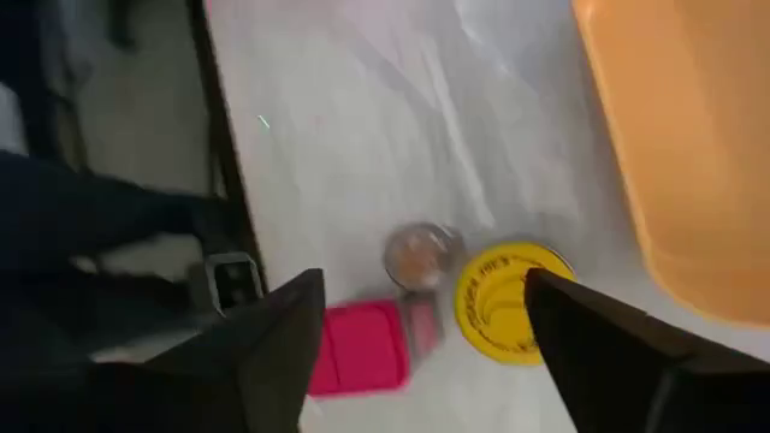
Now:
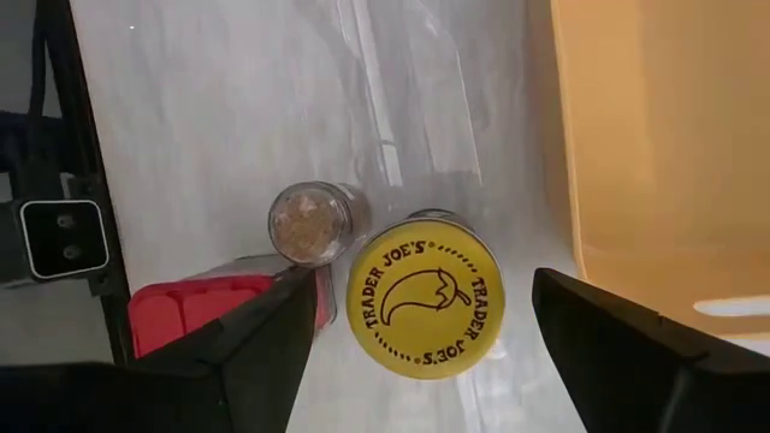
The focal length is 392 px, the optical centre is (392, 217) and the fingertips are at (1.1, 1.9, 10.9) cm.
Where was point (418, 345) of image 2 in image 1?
[513, 338]
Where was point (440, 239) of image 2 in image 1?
[522, 254]
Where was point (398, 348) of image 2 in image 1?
[498, 341]
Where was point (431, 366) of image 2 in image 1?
[525, 354]
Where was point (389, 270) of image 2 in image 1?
[484, 280]
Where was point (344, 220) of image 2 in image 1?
[444, 251]
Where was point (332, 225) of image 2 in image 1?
[435, 256]
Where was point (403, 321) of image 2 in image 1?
[499, 320]
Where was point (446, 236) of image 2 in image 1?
[527, 251]
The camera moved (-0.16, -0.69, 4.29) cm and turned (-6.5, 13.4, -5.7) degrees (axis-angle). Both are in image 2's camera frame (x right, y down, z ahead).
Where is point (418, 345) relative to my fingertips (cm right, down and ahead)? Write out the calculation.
Same point in image 1: (513, 338)
Lens distortion: small
With the camera's turn undone = (513, 338) rotated by (6.5, -13.4, 5.7) degrees = (406, 293)
Shift in y = 293 − 345 = -52 px
Pixels from centre = 293 − 217 = 76 px
Depth = (focal length × move down − pixels from centre × move ahead) / shift = (392 × (-0.69) − 76 × 4.29) / (-52) = (-270.48 − 326.04) / (-52) = -596.52 / (-52) = 11.5 cm
Right of the camera = (x − centre x) × depth / focal length = (418 − 392) × 11.5 / 392 = 0.8 cm
Down from the camera = (y − centre y) × depth / focal length = (345 − 217) × 11.5 / 392 = 3.8 cm
Offset = (right, down, depth) − fingertips = (0.8, 3.8, 11.5) − (1.1, 1.9, 10.9) = (-0.3, 1.9, 0.6) cm
Would closing now pinch that exact spot? no
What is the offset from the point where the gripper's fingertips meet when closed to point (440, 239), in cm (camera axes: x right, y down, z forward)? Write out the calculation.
Same point in image 1: (522, 254)
Lens distortion: small
With the camera's turn undone = (522, 254) rotated by (6.5, -13.4, 5.7) degrees = (424, 216)
Shift in y = 216 − 239 = -23 px
Pixels from centre = 216 − 217 = -1 px
Depth = (focal length × move down − pixels from centre × move ahead) / shift = (392 × (-0.69) − (-1) × 4.29) / (-23) = (-270.48 − (-4.29)) / (-23) = -266.19 / (-23) = 11.6 cm
Right of the camera = (x − centre x) × depth / focal length = (440 − 392) × 11.6 / 392 = 1.4 cm
Down from the camera = (y − centre y) × depth / focal length = (239 − 217) × 11.6 / 392 = 0.7 cm
Offset = (right, down, depth) − fingertips = (1.4, 0.7, 11.6) − (1.1, 1.9, 10.9) = (0.3, -1.2, 0.7) cm
Would closing now pinch that exact spot? maybe
